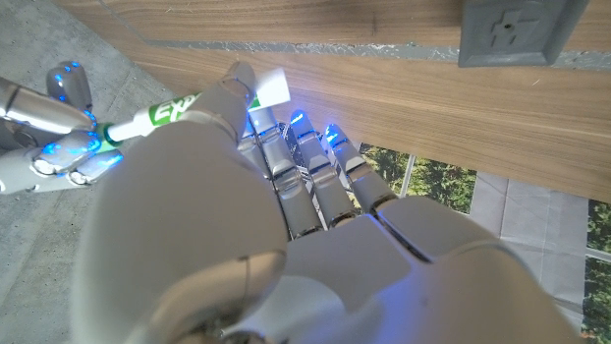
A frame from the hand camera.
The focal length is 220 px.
Where in the image can you see a square block? It may not be in the frame, in which case answer "missing".
(510, 29)

